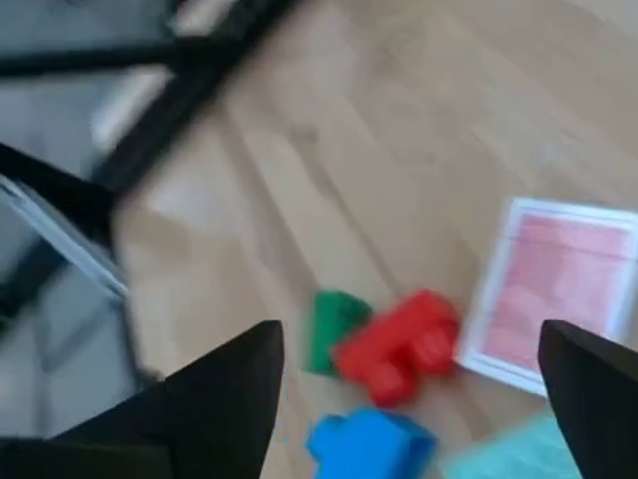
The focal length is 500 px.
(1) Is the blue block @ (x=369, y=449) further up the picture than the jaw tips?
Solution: No
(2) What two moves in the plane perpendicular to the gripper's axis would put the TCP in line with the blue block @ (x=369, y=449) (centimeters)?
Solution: 0.8 left; 11.7 down
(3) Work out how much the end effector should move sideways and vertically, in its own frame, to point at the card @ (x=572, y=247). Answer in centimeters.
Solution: 8.7 right; 2.1 down
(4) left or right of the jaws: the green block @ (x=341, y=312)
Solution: left
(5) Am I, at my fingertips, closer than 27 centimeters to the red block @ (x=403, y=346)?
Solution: Yes
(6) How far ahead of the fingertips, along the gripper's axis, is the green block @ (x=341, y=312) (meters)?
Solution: 0.155
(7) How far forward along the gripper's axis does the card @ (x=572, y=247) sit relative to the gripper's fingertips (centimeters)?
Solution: 12.1
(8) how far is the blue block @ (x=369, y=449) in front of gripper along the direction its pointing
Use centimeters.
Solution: 9.6
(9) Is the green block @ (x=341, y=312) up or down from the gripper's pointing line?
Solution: down
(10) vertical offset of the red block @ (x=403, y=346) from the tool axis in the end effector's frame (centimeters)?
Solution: 7.6 down
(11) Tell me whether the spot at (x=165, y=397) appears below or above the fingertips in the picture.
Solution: Below
